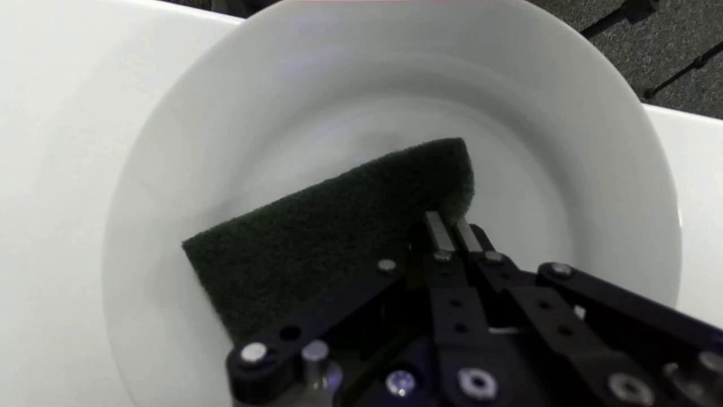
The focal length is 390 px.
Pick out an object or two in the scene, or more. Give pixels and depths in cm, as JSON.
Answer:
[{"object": "dark green-black cloth", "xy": [316, 232], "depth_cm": 16.5}, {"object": "plate", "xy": [186, 130], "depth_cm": 15.0}]

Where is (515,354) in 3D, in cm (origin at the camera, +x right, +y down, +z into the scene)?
(3.6, 3.5, 8.8)

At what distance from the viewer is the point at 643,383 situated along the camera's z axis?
6.9cm

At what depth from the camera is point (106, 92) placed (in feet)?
0.538

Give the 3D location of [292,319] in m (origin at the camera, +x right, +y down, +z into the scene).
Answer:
(-0.016, 0.029, 0.098)

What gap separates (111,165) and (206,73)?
0.202 ft

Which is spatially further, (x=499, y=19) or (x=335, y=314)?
(x=499, y=19)

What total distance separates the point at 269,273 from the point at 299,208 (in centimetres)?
3.1

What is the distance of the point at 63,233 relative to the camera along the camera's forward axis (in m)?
0.168

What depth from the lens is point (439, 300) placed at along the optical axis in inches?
3.83

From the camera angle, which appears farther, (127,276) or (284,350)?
(127,276)

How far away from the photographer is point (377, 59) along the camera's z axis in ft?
0.541

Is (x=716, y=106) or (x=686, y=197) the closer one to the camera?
(x=686, y=197)

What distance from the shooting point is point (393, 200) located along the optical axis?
0.553ft

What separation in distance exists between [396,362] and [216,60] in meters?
0.126

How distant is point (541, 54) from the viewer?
0.522ft

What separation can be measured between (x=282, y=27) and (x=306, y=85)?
0.023 meters

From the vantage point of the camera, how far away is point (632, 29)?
3.529 feet
